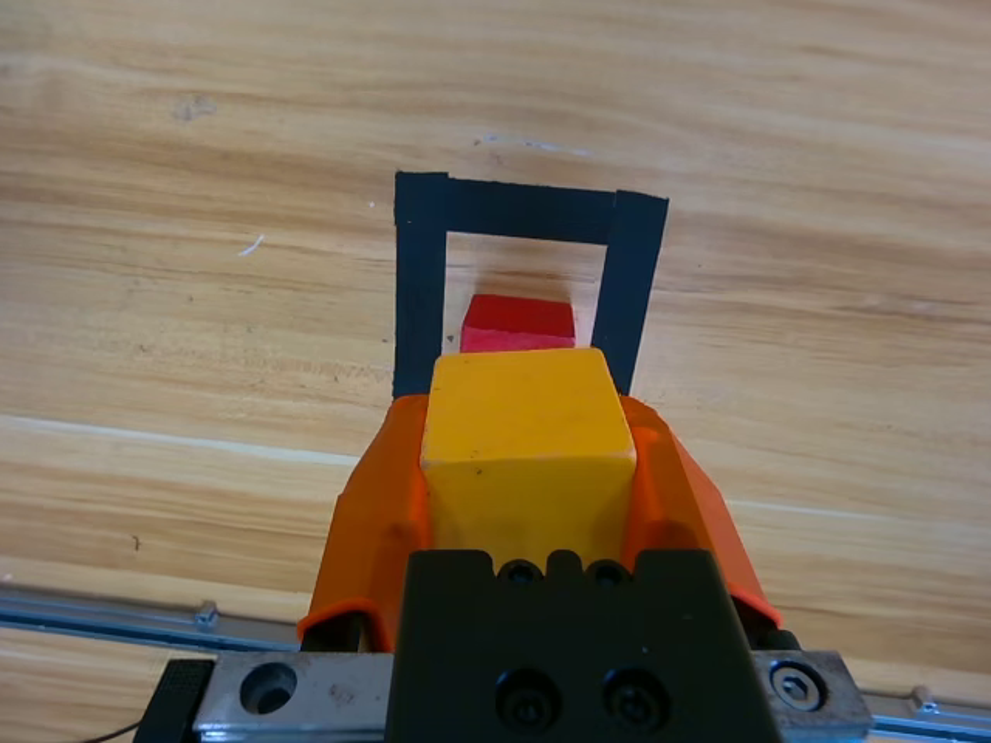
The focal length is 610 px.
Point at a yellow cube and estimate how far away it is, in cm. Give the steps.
Pixel: (528, 460)
Edges: (421, 463), (633, 454)
Apparent span = √((633 − 421)² + (463 − 454)²) = 212 px
Actual span ≈ 3.9 cm
Depth = focal length × actual span ÷ apparent span = 610 × 3.9 ÷ 212 = 11.2 cm
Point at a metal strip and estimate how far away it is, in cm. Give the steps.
Pixel: (205, 630)
Edges: (147, 644), (150, 604)
Apparent span = √((150 − 147)² + (644 − 604)²) = 40 px
Actual span ≈ 2.1 cm
Depth = focal length × actual span ÷ apparent span = 610 × 2.1 ÷ 40 = 32.0 cm
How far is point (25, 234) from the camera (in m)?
0.249
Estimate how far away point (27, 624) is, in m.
0.330
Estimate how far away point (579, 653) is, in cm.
6.9
